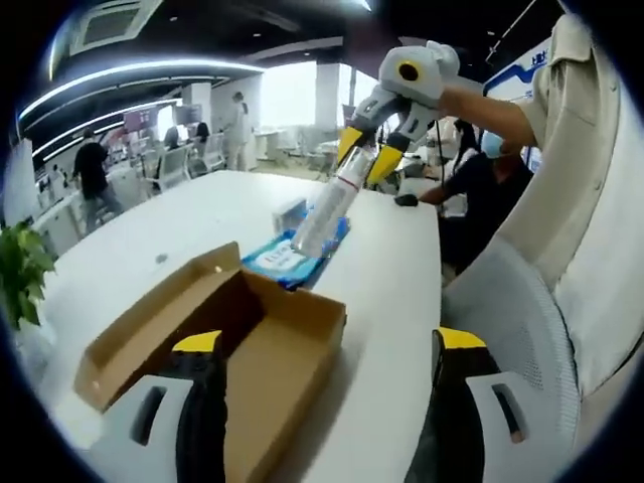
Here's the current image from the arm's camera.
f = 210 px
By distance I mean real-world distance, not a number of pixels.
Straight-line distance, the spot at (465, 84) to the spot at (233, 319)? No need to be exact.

4711 millimeters

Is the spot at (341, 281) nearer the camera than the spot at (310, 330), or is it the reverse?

The spot at (310, 330)

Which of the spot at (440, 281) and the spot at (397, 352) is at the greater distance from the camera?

The spot at (440, 281)

